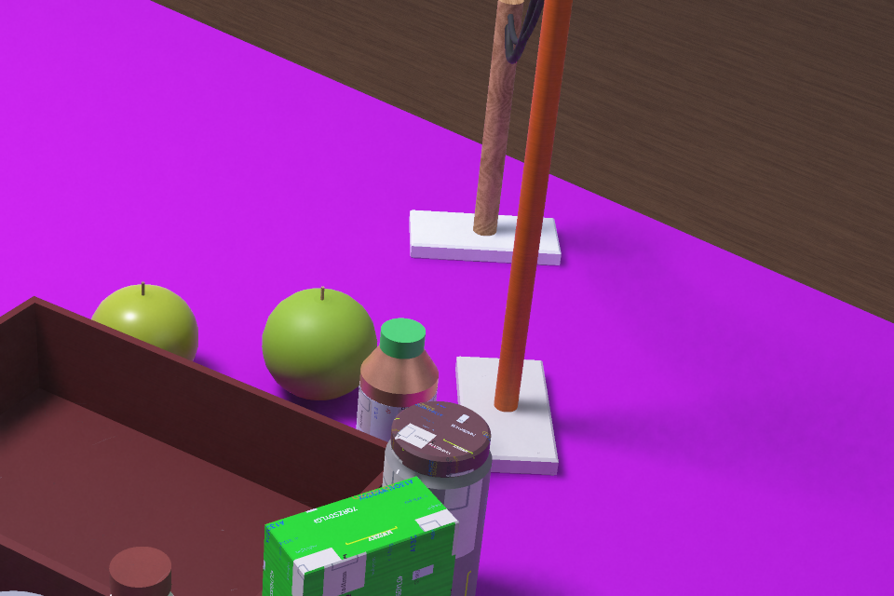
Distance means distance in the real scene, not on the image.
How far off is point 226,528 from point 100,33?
2.703ft

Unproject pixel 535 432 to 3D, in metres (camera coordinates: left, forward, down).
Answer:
(-0.063, 1.148, 0.096)

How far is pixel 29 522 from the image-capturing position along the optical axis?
1037 mm

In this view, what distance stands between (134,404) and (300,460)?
0.451 ft

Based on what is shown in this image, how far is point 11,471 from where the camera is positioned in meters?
1.079

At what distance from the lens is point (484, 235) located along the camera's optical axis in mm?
1383

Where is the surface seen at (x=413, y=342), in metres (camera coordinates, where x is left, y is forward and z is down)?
(0.022, 1.064, 0.029)

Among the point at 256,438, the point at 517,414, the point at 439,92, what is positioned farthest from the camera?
the point at 439,92

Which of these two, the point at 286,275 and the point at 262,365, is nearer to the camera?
the point at 262,365

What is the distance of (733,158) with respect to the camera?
11.687 ft

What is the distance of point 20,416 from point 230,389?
17.2 centimetres

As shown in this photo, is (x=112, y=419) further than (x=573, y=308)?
No

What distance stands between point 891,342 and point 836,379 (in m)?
0.084

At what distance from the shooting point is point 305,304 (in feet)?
3.779

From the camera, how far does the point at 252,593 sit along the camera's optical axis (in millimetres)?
1000

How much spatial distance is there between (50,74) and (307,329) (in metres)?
0.614

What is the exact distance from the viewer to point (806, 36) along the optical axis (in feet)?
13.845

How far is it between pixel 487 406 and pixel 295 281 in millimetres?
235

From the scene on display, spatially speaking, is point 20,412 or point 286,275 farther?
point 286,275

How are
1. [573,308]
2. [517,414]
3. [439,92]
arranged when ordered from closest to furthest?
[517,414], [573,308], [439,92]

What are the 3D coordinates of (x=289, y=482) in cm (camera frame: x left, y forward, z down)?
(10.5, 107.5, 12.3)

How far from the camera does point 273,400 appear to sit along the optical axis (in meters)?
1.050

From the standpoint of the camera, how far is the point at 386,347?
1.069 metres
